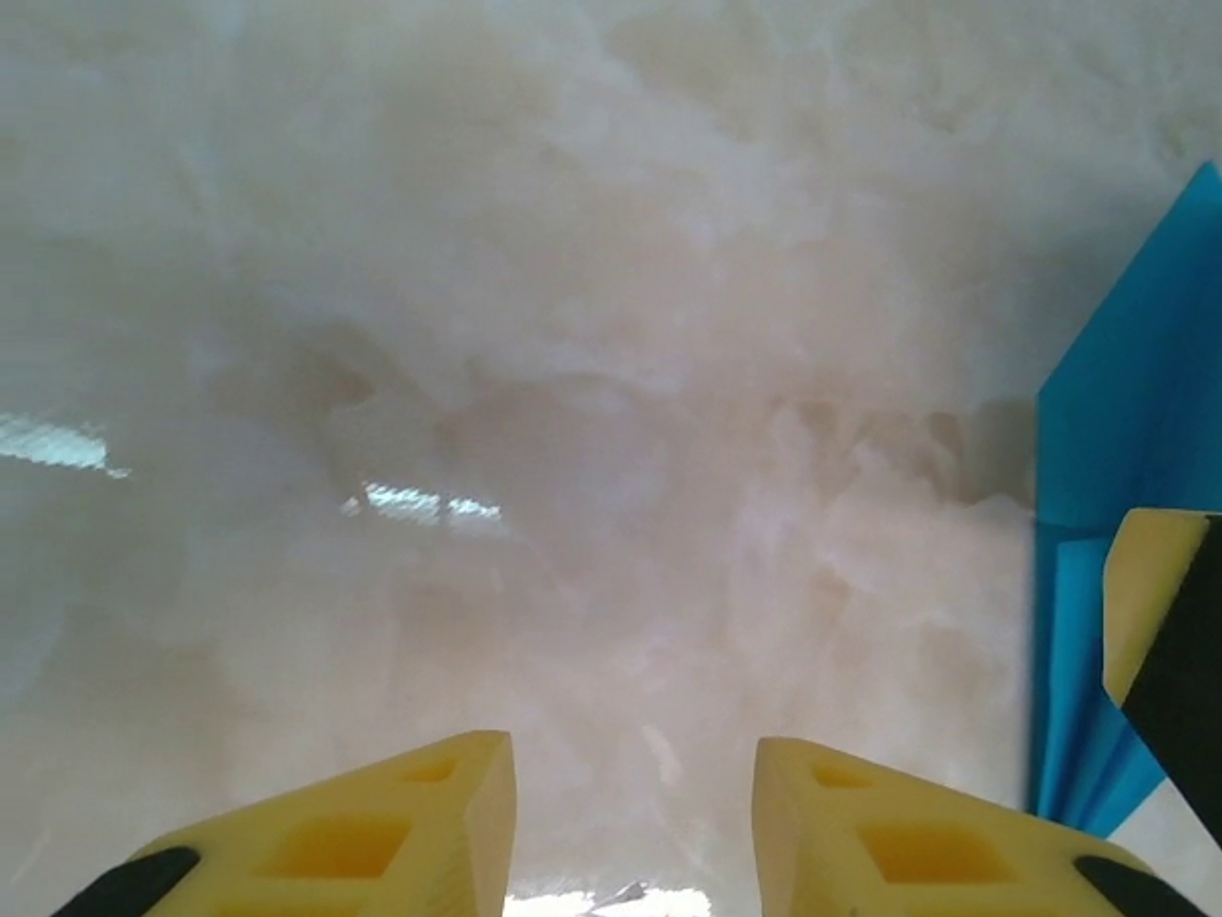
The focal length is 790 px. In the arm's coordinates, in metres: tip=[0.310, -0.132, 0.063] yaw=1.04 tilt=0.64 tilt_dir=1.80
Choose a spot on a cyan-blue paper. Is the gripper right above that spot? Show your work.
Cyan-blue paper: at (1162, 405)
Spot straight below the gripper: (494, 668)
Gap right in the picture ≈ 0.187 m
Gap up in the picture ≈ 0.053 m
Picture right, in the arm's axes = (cos(yaw), sin(yaw)) = (cos(1.04), sin(1.04)) = (0.506, 0.862)
Picture up, in the arm's axes = (-sin(yaw), cos(yaw)) = (-0.862, 0.506)
Move = gap right × picture right + gap up × picture up = 0.187 × (0.506, 0.862) + 0.053 × (-0.862, 0.506) = (0.049, 0.188) m
New position = tip + move = (0.310, -0.132) + (0.049, 0.188) = (0.359, 0.056) m
Length of the move = √(0.049² + 0.188²) = 0.194 m
Lined up (within 0.02 m)? 0.194 ≥ 0.02, so no
